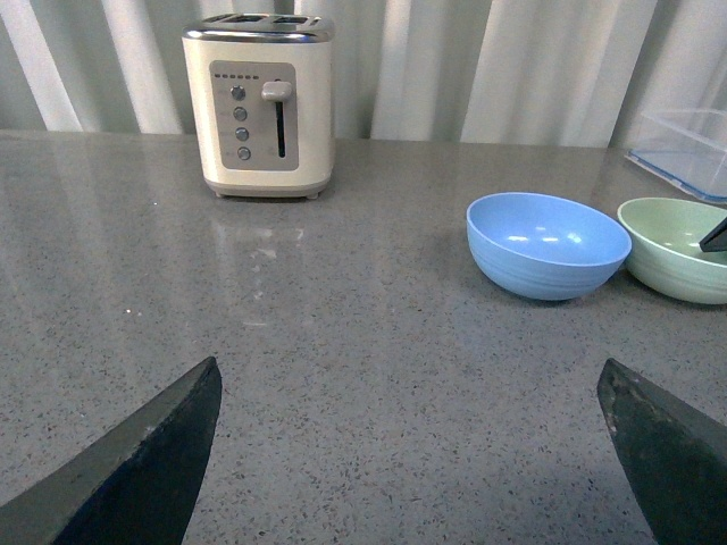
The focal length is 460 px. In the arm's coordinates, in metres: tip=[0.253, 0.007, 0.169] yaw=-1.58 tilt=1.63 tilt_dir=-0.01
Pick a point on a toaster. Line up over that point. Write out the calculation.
Toaster: at (262, 102)
Where the gripper would land: below the image
Offset right in the image ≈ -0.111 m
Offset up in the image ≈ 0.412 m
Image right, in the arm's axes = (cos(yaw), sin(yaw)) = (cos(-1.58), sin(-1.58)) = (-0.009, -1.000)
Image up, in the arm's axes = (-sin(yaw), cos(yaw)) = (1.000, -0.009)
Move = offset right × image right + offset up × image up = -0.111 × (-0.009, -1.000) + 0.412 × (1.000, -0.009) = (0.413, 0.107) m
Target = tip + move = (0.253, 0.007) + (0.413, 0.107) = (0.666, 0.114) m
Length of the move = √(0.413² + 0.107²) = 0.427 m
Lined up already (within 0.02 m)? 0.427 ≥ 0.02, so no
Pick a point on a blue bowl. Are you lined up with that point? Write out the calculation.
Blue bowl: at (548, 242)
Where the gripper would land: below the image
Offset right in the image ≈ 0.175 m
Offset up in the image ≈ 0.329 m
Image right, in the arm's axes = (cos(yaw), sin(yaw)) = (cos(-1.58), sin(-1.58)) = (-0.009, -1.000)
Image up, in the arm's axes = (-sin(yaw), cos(yaw)) = (1.000, -0.009)
Move = offset right × image right + offset up × image up = 0.175 × (-0.009, -1.000) + 0.329 × (1.000, -0.009) = (0.327, -0.178) m
Target = tip + move = (0.253, 0.007) + (0.327, -0.178) = (0.580, -0.171) m
Length of the move = √(0.327² + (-0.178)²) = 0.372 m
Lined up (within 0.02 m)? 0.372 ≥ 0.02, so no
